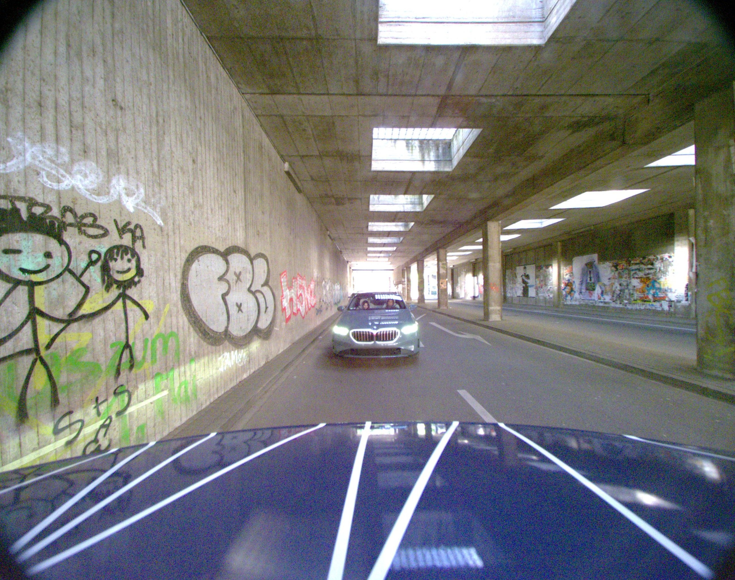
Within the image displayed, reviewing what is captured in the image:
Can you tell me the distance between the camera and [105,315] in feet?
6.91

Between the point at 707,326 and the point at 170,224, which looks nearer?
the point at 170,224

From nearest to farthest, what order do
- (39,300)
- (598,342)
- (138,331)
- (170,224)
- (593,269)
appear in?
(39,300) → (138,331) → (170,224) → (598,342) → (593,269)

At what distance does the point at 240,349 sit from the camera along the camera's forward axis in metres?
4.38

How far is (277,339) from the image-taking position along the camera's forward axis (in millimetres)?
6114

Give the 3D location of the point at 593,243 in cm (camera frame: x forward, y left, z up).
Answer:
(1512, -1314, 288)

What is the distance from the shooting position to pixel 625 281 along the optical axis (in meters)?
13.3

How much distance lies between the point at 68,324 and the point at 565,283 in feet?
71.8

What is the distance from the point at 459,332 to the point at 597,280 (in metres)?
11.5

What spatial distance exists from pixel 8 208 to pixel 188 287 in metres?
1.61

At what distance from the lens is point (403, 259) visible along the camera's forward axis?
28617mm

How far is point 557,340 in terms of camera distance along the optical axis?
7.16 m

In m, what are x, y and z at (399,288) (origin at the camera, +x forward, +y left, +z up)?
(38.22, -4.61, 0.60)

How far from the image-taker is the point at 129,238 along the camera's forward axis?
7.66 feet

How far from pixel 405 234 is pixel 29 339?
14716 millimetres

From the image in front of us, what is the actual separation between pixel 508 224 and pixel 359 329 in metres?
11.7

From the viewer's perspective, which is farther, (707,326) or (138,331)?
(707,326)

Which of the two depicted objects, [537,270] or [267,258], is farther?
[537,270]

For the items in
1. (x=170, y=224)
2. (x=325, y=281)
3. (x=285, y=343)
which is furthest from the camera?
(x=325, y=281)

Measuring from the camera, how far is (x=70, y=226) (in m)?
1.88

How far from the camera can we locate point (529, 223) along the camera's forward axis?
14.8 meters

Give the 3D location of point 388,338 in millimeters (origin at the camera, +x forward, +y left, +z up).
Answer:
(4902, -378, -866)

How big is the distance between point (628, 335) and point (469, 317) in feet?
18.9
